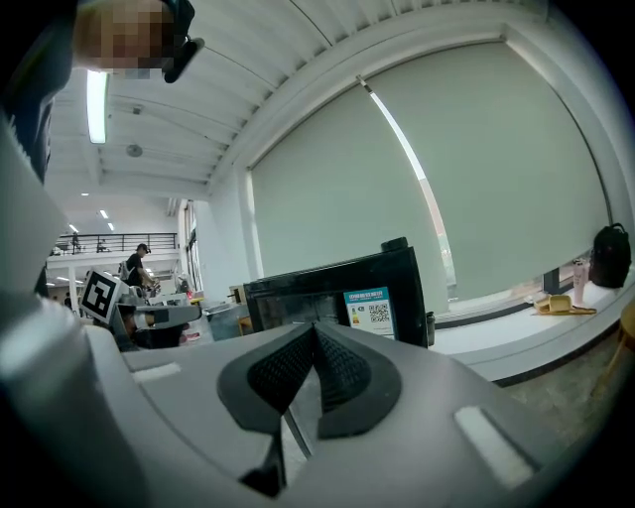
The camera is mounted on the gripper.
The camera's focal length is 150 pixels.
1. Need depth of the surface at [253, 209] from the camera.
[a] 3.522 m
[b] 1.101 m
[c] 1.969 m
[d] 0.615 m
c
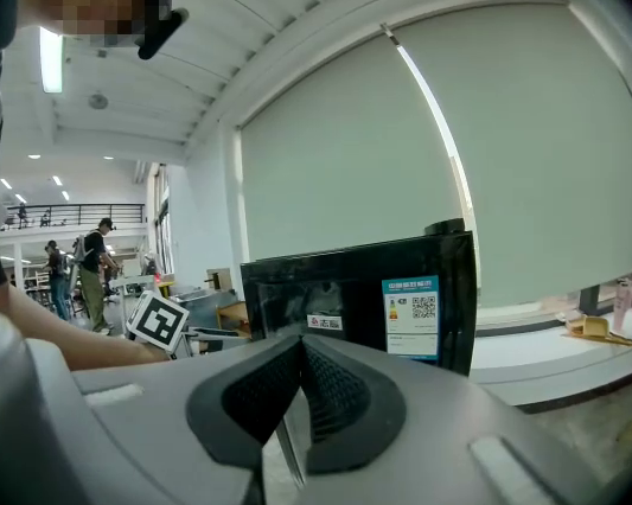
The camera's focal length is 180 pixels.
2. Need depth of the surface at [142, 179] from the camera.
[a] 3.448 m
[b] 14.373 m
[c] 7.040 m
a
